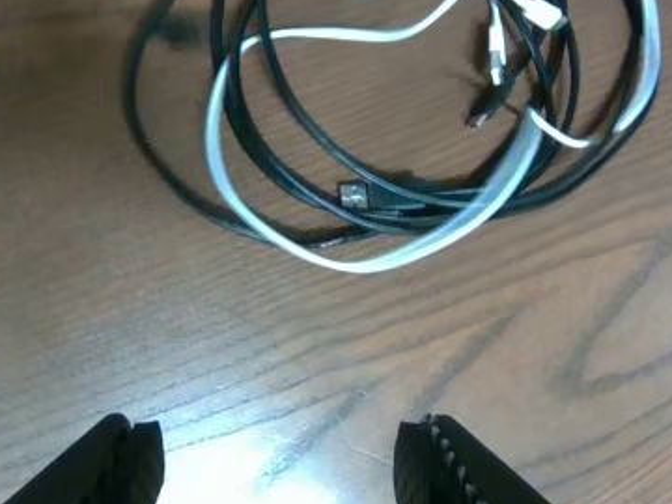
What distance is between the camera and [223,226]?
0.856 ft

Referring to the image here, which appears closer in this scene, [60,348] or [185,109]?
[60,348]

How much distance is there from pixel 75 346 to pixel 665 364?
0.296 meters

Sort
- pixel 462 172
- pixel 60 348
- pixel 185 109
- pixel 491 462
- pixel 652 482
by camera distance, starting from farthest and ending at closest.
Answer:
1. pixel 652 482
2. pixel 462 172
3. pixel 185 109
4. pixel 60 348
5. pixel 491 462

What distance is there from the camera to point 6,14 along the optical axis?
23.6 centimetres

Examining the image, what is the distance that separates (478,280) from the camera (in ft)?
0.992

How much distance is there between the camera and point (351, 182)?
281 millimetres

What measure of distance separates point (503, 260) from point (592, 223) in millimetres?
57

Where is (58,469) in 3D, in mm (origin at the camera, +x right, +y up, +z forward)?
(-34, -27, 71)

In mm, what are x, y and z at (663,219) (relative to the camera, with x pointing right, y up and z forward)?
(175, 18, 341)

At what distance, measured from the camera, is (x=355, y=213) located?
0.279 m

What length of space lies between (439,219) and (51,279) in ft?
0.577

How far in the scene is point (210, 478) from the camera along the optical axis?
0.834 ft

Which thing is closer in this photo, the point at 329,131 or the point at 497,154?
the point at 329,131

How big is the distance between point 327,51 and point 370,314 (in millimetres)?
124

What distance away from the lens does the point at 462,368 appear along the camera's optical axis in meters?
0.297

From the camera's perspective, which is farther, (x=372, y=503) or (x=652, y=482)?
(x=652, y=482)

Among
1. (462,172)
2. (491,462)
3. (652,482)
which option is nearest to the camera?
(491,462)

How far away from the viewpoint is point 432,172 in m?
0.296

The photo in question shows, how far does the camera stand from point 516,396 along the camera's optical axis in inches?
12.03

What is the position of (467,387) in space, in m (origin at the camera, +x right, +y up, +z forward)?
(0.062, -0.064, 0.297)

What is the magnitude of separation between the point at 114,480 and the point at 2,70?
0.219 metres

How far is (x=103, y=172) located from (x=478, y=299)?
0.184m
